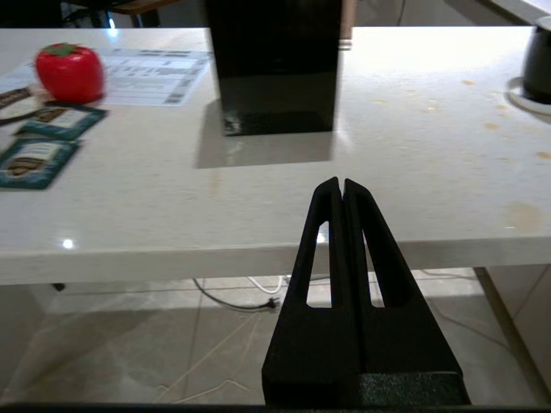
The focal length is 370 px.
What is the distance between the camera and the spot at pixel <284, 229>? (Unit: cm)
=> ~32.8 centimetres
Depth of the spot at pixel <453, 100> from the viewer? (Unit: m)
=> ~0.505 metres
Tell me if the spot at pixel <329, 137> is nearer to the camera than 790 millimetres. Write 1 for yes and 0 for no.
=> 1
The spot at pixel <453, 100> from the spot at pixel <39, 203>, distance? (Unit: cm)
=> ~51.0 centimetres
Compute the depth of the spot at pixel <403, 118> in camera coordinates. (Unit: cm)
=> ~47.0 centimetres
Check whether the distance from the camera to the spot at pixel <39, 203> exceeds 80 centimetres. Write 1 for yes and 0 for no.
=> 0
